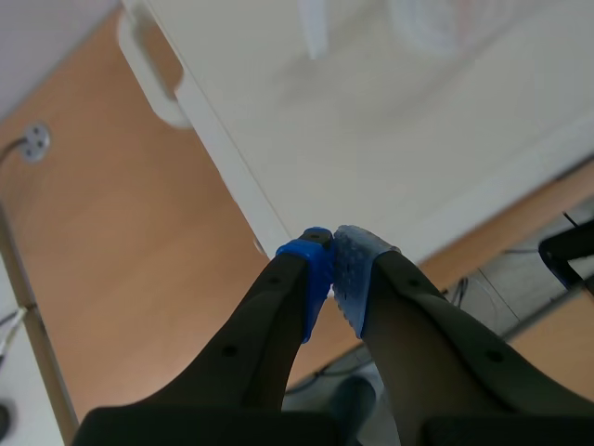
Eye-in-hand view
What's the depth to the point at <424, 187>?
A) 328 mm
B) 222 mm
B)

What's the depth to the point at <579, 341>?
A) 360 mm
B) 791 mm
A)

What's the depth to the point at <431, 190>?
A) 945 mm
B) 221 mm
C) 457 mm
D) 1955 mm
B)

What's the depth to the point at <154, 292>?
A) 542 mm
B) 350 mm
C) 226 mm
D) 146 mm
A)

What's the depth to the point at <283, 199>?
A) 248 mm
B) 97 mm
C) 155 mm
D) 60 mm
A)

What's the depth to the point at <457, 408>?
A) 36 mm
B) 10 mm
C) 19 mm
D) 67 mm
D)

